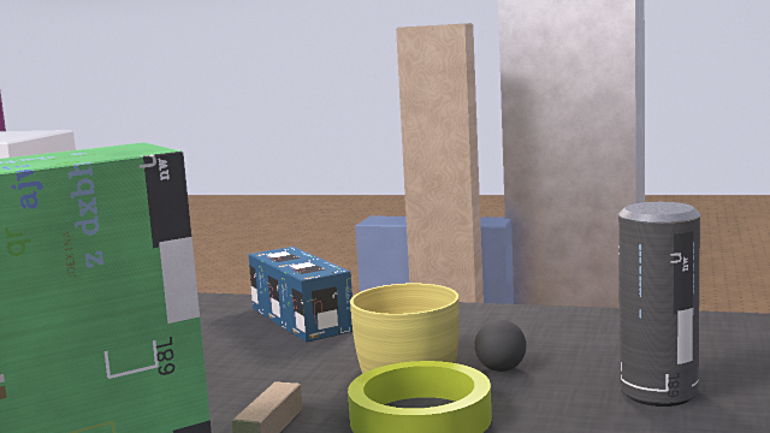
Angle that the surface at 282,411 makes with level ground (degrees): 89
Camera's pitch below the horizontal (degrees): 11
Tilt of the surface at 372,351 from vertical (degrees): 5
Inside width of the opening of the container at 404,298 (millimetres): 80
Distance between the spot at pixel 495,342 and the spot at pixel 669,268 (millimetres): 148
